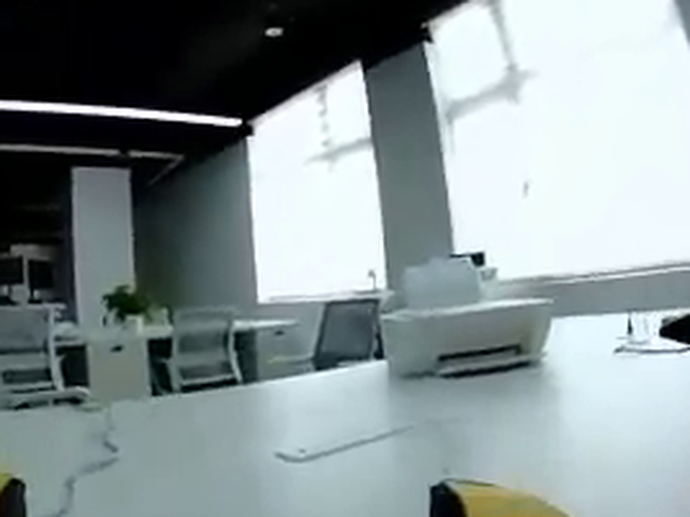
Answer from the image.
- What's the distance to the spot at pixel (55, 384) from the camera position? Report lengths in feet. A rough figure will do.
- The spot at pixel (55, 384) sits about 9 ft away.
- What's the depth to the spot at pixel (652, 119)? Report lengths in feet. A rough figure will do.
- The camera is 8 ft from the spot at pixel (652, 119).
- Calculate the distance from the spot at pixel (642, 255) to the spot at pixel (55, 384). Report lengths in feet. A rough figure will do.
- Estimated: 11 ft.
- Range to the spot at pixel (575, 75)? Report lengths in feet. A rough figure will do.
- Maybe 9 ft.
